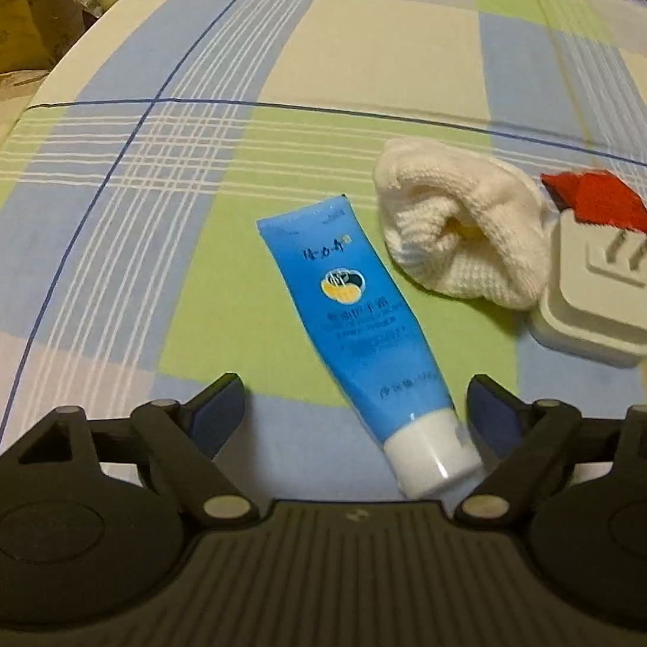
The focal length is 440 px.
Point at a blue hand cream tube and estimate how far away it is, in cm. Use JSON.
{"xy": [364, 331], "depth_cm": 16.8}
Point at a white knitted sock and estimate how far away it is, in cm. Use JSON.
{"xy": [463, 216], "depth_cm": 16.2}
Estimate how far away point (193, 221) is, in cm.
20.6
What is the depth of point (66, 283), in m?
0.184
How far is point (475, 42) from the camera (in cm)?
30.6
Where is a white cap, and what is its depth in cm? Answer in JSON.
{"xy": [430, 454], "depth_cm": 13.8}
